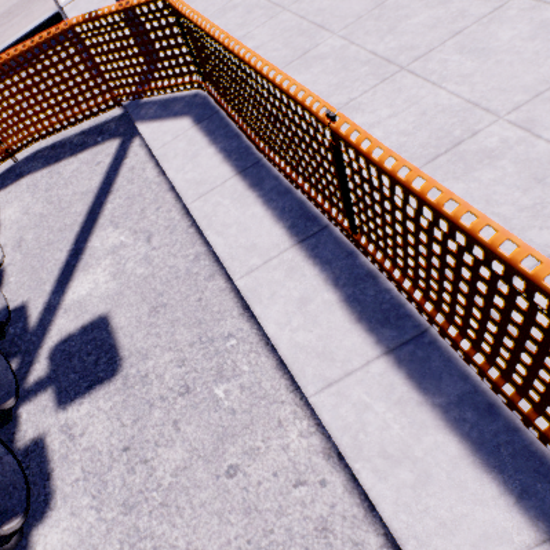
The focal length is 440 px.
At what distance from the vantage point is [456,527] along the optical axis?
2.28 metres

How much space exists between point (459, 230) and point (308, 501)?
178 centimetres

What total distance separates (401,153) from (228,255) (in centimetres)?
171

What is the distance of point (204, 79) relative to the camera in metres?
5.65

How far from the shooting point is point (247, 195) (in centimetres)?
438

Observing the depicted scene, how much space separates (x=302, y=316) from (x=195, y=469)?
1.36m

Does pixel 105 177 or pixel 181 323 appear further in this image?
pixel 105 177

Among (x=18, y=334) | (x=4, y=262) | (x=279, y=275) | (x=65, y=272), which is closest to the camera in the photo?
(x=279, y=275)

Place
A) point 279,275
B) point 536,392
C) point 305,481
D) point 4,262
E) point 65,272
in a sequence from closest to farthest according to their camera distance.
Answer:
1. point 536,392
2. point 305,481
3. point 279,275
4. point 65,272
5. point 4,262

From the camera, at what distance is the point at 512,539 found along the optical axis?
2198 mm

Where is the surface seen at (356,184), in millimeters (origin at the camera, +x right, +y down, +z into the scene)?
(502, -567, 3063)

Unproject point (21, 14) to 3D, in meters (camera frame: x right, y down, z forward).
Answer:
(-7.10, -7.17, 12.38)

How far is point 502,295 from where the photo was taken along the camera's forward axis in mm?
2192

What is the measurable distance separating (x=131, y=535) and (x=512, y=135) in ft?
13.5

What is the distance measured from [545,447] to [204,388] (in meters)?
2.16

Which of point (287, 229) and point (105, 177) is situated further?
point (105, 177)

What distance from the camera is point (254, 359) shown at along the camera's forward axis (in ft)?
11.1

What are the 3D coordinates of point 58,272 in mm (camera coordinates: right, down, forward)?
(-2475, -27, 4780)

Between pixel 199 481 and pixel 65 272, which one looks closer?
pixel 199 481

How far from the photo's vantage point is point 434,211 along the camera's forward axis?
7.30 feet

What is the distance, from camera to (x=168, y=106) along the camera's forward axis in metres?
5.93

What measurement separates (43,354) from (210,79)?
12.0ft

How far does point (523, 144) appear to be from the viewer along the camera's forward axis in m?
3.78
